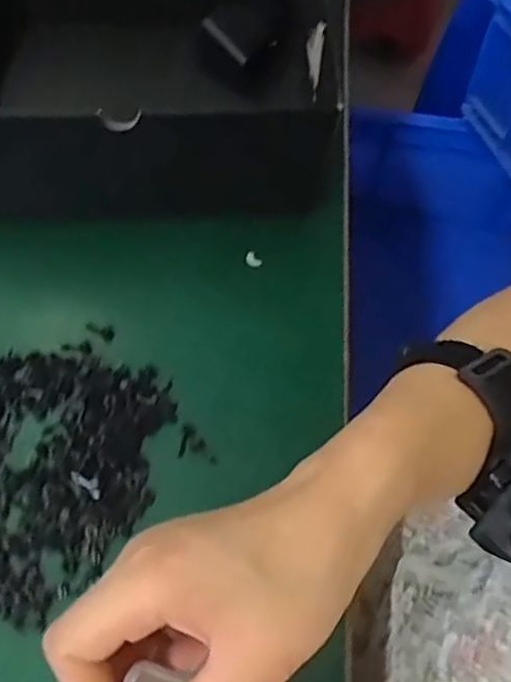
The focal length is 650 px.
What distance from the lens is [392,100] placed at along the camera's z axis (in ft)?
4.618

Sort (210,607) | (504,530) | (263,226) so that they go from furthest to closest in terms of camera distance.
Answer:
(263,226) → (504,530) → (210,607)

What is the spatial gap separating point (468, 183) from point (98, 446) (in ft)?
1.928

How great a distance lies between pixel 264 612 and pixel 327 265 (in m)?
0.250

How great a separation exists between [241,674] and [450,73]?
88.4 centimetres

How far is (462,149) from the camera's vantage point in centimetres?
73.5

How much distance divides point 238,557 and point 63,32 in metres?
0.419

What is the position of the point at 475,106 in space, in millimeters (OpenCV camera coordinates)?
(226, -242, 683)

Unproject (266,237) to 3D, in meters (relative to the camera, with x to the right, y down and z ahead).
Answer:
(0.006, -0.065, 0.408)

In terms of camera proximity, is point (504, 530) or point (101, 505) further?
point (101, 505)

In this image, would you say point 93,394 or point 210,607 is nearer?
point 210,607

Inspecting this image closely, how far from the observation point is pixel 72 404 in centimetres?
34.3

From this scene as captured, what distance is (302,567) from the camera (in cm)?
21.3

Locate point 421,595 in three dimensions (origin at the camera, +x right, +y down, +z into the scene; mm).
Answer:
(91, 141, 366)

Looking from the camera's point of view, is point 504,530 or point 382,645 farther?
point 382,645

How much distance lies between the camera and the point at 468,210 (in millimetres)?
778

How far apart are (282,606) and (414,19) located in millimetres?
1398

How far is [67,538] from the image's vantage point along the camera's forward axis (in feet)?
1.027

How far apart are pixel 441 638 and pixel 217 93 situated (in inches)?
15.63

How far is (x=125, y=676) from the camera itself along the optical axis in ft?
0.721

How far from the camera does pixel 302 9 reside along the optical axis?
1.481 feet

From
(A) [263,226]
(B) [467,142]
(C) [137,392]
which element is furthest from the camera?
(B) [467,142]

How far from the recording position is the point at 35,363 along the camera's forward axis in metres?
0.356
